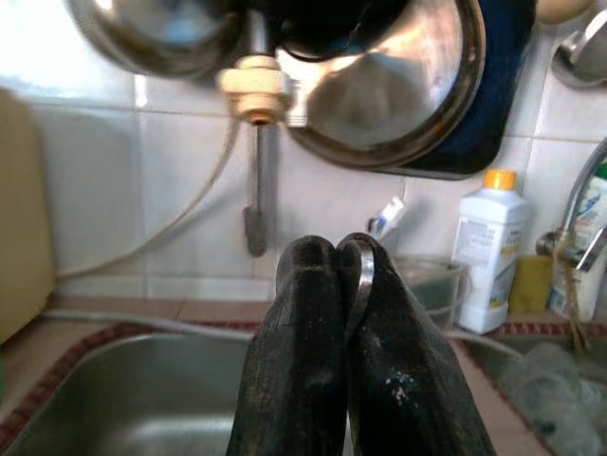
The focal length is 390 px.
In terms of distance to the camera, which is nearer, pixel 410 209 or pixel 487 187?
pixel 487 187

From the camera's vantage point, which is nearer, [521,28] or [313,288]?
[313,288]

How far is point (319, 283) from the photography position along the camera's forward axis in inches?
2.90

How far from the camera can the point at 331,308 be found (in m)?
0.07

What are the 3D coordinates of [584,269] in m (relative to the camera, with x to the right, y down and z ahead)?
(0.403, 0.065, 0.545)

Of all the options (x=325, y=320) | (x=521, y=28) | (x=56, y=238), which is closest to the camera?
(x=325, y=320)

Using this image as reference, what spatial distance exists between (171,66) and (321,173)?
9.32 inches

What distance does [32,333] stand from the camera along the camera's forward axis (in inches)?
18.31

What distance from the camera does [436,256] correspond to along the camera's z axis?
0.58 metres

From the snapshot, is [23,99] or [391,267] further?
[23,99]

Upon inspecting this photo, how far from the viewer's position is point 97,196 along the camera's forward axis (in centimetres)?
52.4

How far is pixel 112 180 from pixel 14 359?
239 millimetres

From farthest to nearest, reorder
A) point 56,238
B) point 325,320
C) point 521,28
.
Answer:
1. point 56,238
2. point 521,28
3. point 325,320

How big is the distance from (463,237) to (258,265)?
0.30m

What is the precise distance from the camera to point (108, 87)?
0.49 m

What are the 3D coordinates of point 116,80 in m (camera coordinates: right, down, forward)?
(-0.245, -0.187, 0.494)

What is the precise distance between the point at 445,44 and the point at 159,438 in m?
0.61

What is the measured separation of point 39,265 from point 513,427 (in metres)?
0.57

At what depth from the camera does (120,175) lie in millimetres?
520

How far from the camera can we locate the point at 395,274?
3.02 inches

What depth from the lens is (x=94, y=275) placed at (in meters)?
0.55

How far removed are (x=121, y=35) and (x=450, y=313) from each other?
1.658 ft

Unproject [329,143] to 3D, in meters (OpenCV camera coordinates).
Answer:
(0.031, -0.103, 0.488)
